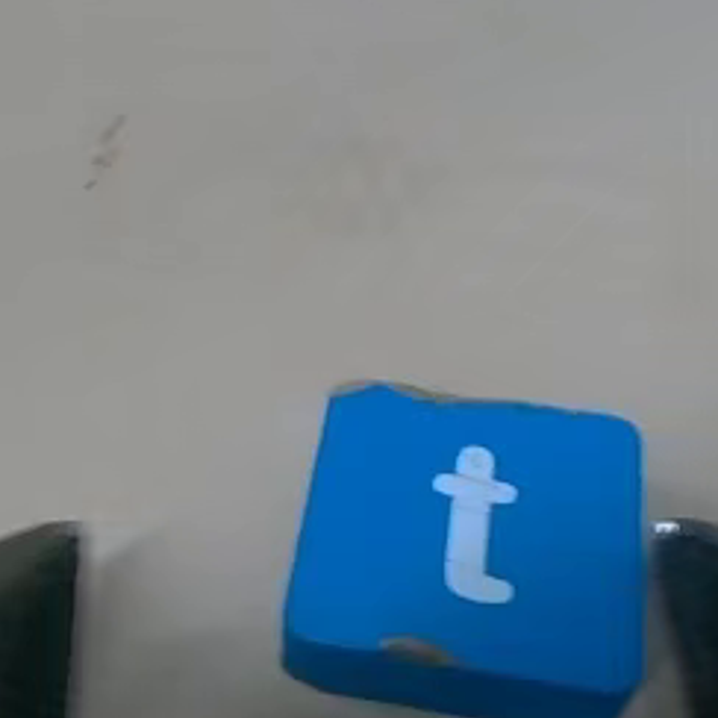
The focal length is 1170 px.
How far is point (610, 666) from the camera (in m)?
0.099
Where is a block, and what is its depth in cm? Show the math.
Location: (469, 545)
Opposite edges: (301, 527), (643, 584)
Span in pixels = √((643 − 301)² + (584 − 527)²) = 347 px
True span ≈ 3.1 cm
Depth = focal length × true span ÷ span in pixels = 1170 × 3.1 ÷ 347 = 10.5 cm
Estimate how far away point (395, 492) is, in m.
0.110
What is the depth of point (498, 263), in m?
0.146
